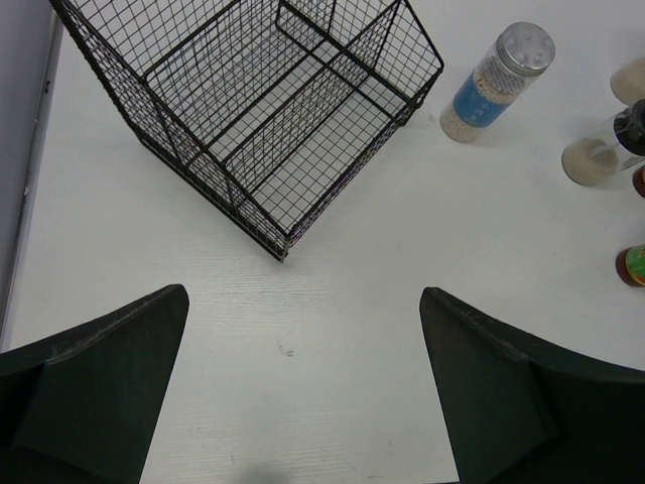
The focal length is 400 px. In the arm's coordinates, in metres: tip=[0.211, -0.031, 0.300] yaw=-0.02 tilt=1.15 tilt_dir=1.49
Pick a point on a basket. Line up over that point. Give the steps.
Basket: at (265, 100)
Where the gripper would land: (278, 332)
Offset right in the image ~ -0.025 m
Offset up in the image ~ 0.287 m
Image right, in the arm's axes = (cos(yaw), sin(yaw)) = (cos(-0.02), sin(-0.02)) = (1.000, -0.020)
Image up, in the arm's axes = (-sin(yaw), cos(yaw)) = (0.020, 1.000)
Move = offset right * image right + offset up * image up = -0.025 * (1.000, -0.020) + 0.287 * (0.020, 1.000) = (-0.019, 0.287) m
New position = tip + move = (0.211, -0.031) + (-0.019, 0.287) = (0.192, 0.256) m
Length of the move = sqrt((-0.019)**2 + 0.287**2) = 0.288 m
Lined up to begin with (within 0.02 m)? 0.288 >= 0.02, so no
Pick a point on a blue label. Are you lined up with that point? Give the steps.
Blue label: at (474, 108)
Where the gripper would land: (278, 332)
Offset right in the image ~ 0.217 m
Offset up in the image ~ 0.252 m
Image right, in the arm's axes = (cos(yaw), sin(yaw)) = (cos(-0.02), sin(-0.02)) = (1.000, -0.020)
Image up, in the arm's axes = (-sin(yaw), cos(yaw)) = (0.020, 1.000)
Move = offset right * image right + offset up * image up = 0.217 * (1.000, -0.020) + 0.252 * (0.020, 1.000) = (0.222, 0.248) m
New position = tip + move = (0.211, -0.031) + (0.222, 0.248) = (0.433, 0.217) m
Length of the move = sqrt(0.222**2 + 0.248**2) = 0.333 m
Lined up (within 0.02 m)? 0.333 >= 0.02, so no
